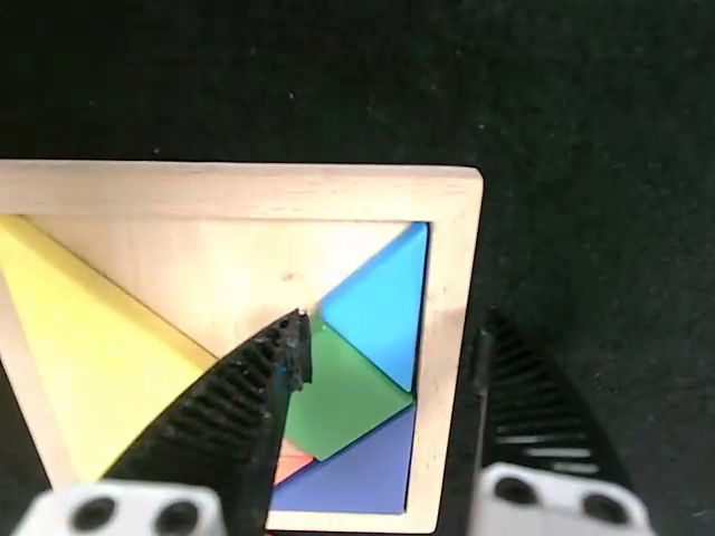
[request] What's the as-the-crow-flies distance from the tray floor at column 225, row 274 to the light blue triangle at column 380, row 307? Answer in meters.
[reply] ~0.042 meters.
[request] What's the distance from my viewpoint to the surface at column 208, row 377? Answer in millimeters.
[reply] ~104 millimeters.
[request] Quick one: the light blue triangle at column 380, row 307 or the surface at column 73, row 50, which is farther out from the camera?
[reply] The light blue triangle at column 380, row 307.
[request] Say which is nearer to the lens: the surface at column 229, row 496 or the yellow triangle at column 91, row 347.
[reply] The surface at column 229, row 496.
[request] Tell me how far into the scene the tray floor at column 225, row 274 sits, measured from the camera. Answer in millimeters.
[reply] ~136 millimeters.
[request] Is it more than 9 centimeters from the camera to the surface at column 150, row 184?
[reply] Yes.
